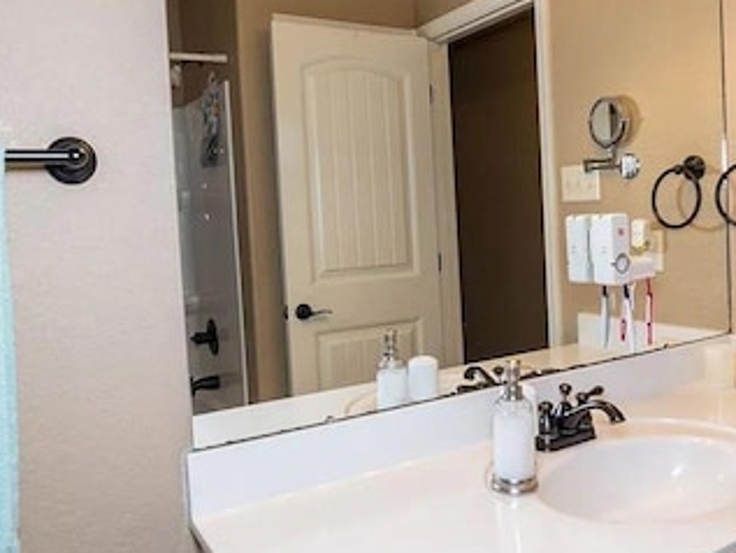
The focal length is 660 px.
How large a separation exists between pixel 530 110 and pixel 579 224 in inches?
11.2

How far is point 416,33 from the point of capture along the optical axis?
51.7 inches

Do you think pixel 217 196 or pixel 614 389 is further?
pixel 614 389

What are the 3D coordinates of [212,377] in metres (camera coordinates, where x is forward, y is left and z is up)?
(1.05, 0.25, -0.16)

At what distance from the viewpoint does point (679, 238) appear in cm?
167

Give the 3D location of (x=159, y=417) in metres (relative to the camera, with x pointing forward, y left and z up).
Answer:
(0.99, 0.32, -0.21)

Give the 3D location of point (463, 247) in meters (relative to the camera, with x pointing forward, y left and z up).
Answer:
(1.38, -0.20, 0.06)

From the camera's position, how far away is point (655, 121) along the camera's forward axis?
5.34 ft

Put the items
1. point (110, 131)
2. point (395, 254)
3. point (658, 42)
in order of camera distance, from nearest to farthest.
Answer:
point (110, 131) → point (395, 254) → point (658, 42)

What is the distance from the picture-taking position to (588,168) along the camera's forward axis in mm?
1568

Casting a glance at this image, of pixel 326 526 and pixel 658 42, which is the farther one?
pixel 658 42

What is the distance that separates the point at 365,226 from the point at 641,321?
75 cm

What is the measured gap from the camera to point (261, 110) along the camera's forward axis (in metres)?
1.14

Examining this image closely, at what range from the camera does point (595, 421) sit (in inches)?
54.5

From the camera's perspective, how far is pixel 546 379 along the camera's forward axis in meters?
1.39

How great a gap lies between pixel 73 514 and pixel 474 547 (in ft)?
1.86

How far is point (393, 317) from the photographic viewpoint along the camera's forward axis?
50.4 inches

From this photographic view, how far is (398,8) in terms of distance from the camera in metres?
1.28

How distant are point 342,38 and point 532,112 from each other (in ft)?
1.71

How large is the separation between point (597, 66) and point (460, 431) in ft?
3.05

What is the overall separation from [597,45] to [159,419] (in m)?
1.29

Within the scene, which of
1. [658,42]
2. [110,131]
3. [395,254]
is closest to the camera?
[110,131]

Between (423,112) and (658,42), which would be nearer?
(423,112)
